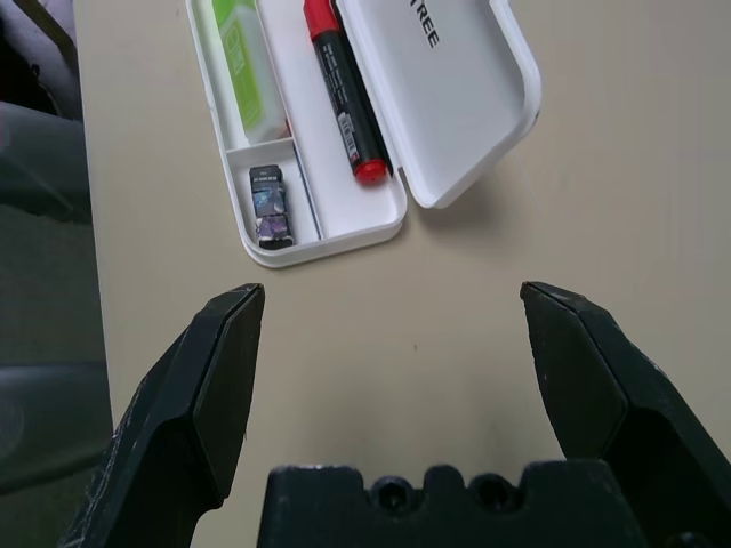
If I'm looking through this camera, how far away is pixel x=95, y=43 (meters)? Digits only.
0.261
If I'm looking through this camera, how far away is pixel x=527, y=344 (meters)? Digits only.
0.227
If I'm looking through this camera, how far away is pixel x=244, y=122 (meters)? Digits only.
0.245
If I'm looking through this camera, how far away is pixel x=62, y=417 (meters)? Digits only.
0.344
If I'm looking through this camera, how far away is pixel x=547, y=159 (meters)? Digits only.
0.263
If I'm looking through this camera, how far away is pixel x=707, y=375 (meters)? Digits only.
0.228
